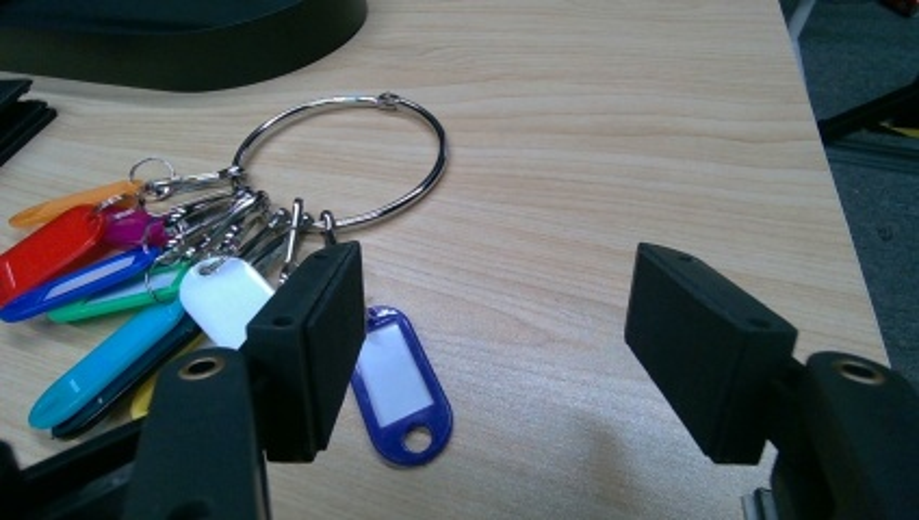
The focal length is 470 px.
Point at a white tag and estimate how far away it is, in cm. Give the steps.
Position in the image: (224, 297)
Edge pixels: (199, 324), (254, 268)
Size in pixels = sqrt((254 - 199)**2 + (324 - 268)**2) = 78 px
Actual size ~ 2.1 cm
Distance = focal length * actual size / size in pixels = 470 * 2.1 / 78 = 12.7 cm
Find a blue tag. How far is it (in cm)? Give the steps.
Position in the image: (404, 404)
Edge pixels: (358, 400), (431, 372)
Size in pixels = sqrt((431 - 358)**2 + (400 - 372)**2) = 78 px
Actual size ~ 2.0 cm
Distance = focal length * actual size / size in pixels = 470 * 2.0 / 78 = 12.1 cm
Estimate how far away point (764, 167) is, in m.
0.174
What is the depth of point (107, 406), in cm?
12.4
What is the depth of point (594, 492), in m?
0.108
